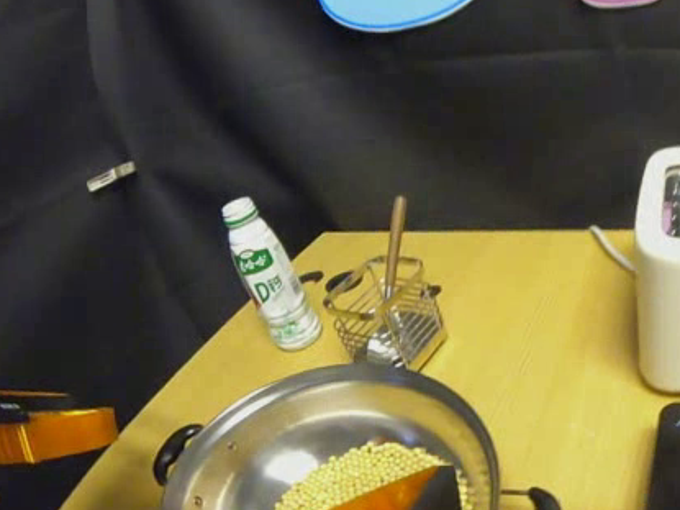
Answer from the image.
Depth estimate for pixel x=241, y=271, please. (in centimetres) Roughly 60.8 cm.
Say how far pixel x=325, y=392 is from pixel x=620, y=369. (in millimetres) About 276 mm, straight-line.
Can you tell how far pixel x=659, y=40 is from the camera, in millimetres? Depth: 561 mm.
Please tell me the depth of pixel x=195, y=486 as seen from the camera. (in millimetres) About 414 mm.
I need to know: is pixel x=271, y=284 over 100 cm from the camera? no
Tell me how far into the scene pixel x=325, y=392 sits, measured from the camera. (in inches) I'd estimate 18.2 in.
